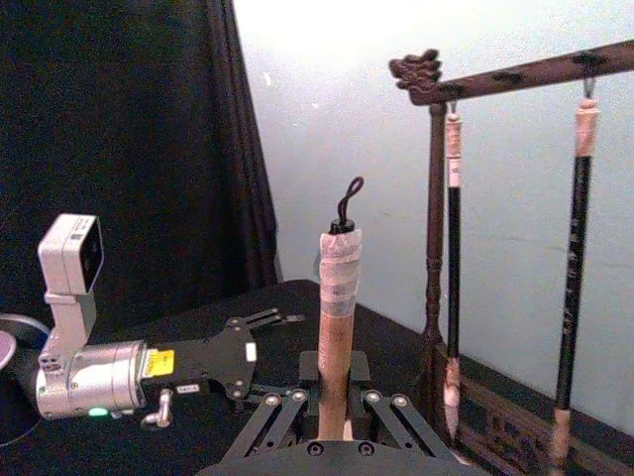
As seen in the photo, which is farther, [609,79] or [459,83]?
[609,79]

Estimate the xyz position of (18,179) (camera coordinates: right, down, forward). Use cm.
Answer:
(-56.7, -11.2, 73.9)

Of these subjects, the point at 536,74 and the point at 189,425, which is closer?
the point at 536,74

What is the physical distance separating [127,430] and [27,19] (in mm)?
746

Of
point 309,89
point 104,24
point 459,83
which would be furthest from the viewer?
point 104,24

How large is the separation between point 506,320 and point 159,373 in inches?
15.54

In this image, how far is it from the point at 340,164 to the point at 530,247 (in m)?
0.35

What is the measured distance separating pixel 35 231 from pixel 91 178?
0.15 m

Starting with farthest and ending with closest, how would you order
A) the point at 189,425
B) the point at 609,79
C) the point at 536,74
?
the point at 189,425, the point at 609,79, the point at 536,74

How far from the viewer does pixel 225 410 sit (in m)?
0.49

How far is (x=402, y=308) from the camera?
63.7 centimetres

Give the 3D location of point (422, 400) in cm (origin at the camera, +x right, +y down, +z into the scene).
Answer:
(9.5, 14.2, 34.1)

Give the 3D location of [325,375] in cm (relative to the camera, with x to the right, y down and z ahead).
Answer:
(0.4, 5.0, 14.2)

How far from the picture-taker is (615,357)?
1.239ft

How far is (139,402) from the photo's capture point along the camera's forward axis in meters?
0.32

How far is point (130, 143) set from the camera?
0.83 metres

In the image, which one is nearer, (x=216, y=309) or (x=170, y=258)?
(x=216, y=309)

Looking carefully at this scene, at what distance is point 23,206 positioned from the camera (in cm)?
74.9

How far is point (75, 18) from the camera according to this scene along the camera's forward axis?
751 mm

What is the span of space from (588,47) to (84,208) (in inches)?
33.93

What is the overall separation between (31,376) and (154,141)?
65.2 centimetres

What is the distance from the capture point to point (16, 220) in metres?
0.75

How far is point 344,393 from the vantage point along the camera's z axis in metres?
0.14
